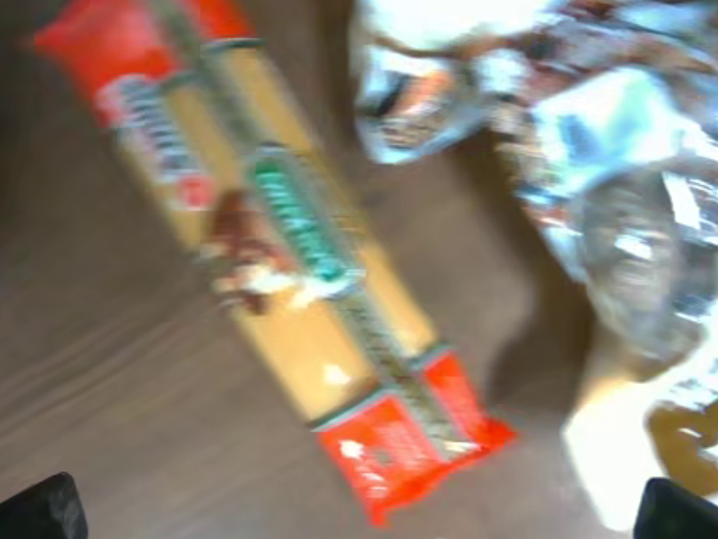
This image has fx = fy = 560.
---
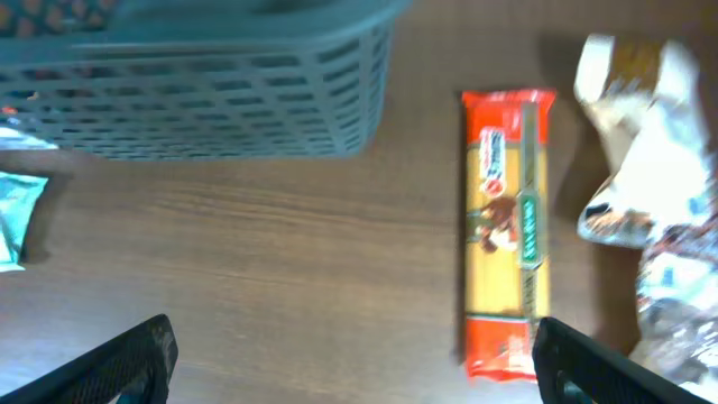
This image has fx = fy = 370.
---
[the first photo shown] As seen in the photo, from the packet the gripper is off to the right.
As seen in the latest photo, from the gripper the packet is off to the right.
